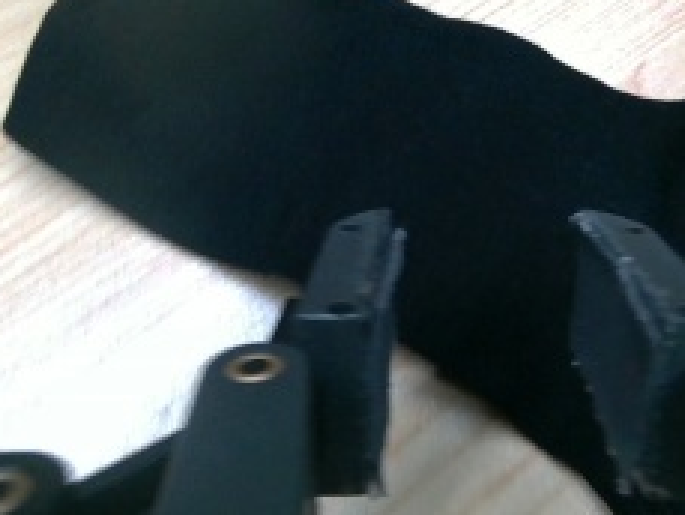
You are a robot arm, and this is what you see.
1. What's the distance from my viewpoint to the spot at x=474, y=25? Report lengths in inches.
about 6.1 inches
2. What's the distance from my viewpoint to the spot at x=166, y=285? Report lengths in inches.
about 5.4 inches
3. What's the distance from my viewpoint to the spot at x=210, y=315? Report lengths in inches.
about 5.3 inches
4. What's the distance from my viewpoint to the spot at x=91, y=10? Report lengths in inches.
about 6.4 inches
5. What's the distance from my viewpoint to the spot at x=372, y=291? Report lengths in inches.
about 3.2 inches
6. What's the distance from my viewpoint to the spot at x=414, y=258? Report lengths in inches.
about 4.6 inches
